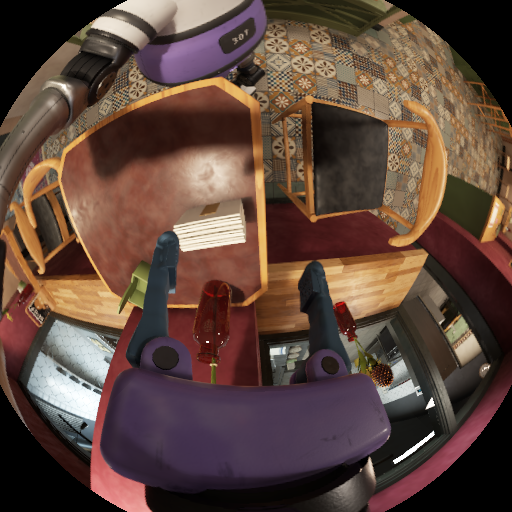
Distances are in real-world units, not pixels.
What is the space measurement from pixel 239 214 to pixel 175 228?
0.114 metres

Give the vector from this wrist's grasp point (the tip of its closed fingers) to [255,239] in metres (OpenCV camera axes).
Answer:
(0.009, -0.041, 0.254)

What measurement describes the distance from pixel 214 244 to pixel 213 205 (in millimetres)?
86

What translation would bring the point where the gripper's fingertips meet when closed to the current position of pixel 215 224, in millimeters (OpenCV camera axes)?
(-55, -55, 134)

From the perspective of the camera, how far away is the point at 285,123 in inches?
31.01

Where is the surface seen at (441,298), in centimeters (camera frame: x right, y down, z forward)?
(608.2, 139.3, 315.9)

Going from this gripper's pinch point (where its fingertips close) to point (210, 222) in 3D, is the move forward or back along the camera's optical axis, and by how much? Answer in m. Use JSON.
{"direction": "forward", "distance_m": 0.133}

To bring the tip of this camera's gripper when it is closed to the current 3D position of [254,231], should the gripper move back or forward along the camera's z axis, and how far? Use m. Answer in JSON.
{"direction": "forward", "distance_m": 0.242}

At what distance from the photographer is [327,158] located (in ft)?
1.855

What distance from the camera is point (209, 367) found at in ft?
1.234

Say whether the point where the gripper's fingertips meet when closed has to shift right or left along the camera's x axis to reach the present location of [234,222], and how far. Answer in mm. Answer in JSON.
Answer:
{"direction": "left", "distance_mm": 24}

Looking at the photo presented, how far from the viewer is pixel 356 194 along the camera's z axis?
2.110 ft

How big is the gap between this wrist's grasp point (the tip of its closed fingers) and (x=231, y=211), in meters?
0.168

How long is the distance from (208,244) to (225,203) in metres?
0.093

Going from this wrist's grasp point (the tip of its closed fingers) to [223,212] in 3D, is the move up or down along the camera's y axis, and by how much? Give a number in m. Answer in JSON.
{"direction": "up", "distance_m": 0.078}

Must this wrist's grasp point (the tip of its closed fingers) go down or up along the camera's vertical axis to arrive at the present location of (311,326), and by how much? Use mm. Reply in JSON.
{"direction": "down", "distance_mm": 39}

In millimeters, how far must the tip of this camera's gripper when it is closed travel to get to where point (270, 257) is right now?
645

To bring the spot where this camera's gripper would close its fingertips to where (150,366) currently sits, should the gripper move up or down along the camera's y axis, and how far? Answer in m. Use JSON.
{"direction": "down", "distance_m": 0.031}

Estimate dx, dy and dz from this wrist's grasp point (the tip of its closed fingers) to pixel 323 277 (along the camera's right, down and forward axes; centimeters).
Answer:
(6.2, 1.3, -1.0)

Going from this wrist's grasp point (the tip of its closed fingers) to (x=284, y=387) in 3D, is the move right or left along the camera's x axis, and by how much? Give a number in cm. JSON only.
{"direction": "right", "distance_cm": 1.8}
